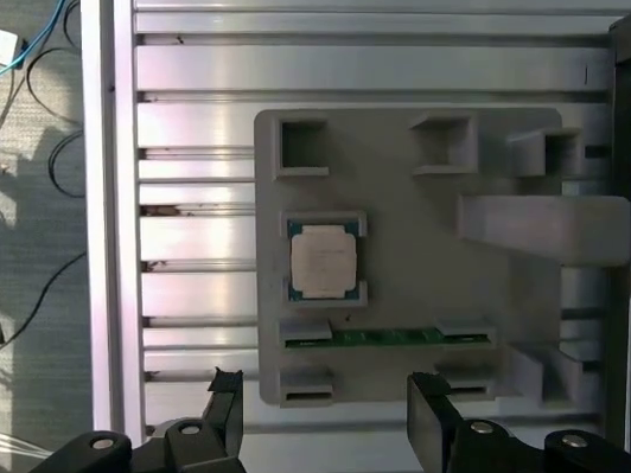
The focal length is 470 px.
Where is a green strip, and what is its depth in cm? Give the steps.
Location: (424, 337)
Edges: (289, 340), (484, 335)
Span in the image = √((484 - 289)² + (340 - 335)²) = 195 px
Actual span ≈ 13.0 cm
Depth = focal length · actual span / span in the image = 470 · 13.0 / 195 = 31.3 cm
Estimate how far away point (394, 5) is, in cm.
32.7
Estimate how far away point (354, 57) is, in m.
0.33
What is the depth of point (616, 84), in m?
0.32
